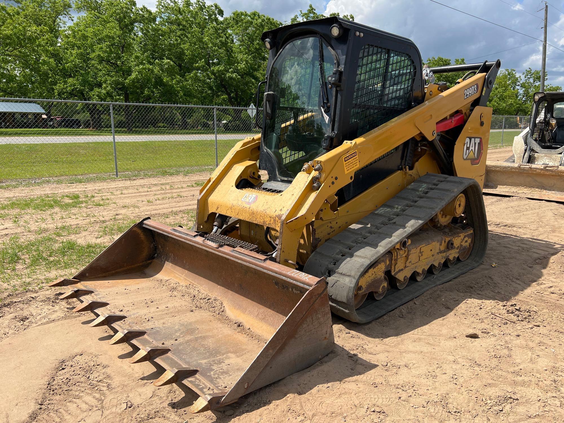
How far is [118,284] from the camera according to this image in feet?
14.4

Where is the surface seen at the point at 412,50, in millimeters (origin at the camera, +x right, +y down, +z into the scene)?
(1435, -1765, 4953)

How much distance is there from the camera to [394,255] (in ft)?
14.1

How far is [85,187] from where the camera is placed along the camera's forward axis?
10.4 metres

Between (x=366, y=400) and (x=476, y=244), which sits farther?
(x=476, y=244)

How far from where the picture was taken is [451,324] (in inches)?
162

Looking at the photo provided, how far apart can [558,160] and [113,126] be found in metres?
11.0

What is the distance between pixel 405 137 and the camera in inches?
187

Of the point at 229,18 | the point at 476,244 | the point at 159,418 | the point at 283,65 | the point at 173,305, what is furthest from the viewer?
the point at 229,18

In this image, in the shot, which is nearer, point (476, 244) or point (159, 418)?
point (159, 418)

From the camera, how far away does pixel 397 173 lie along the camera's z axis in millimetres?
5090

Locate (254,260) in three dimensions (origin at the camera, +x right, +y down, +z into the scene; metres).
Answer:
(-0.22, 0.39, 3.66)

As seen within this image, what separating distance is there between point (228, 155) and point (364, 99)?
173 centimetres

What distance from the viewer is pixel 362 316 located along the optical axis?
3998mm

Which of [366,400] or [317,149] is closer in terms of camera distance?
[366,400]

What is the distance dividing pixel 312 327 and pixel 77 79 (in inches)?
1280

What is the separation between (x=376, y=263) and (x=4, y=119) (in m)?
14.1

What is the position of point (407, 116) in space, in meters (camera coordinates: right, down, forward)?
(1.32, -1.00, 4.75)

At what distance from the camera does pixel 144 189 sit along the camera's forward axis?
10.4 meters

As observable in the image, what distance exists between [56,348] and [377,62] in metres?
3.92

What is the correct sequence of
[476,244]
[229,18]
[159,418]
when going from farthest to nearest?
[229,18] > [476,244] > [159,418]

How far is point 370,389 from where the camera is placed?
307cm

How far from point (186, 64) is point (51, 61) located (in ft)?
34.3
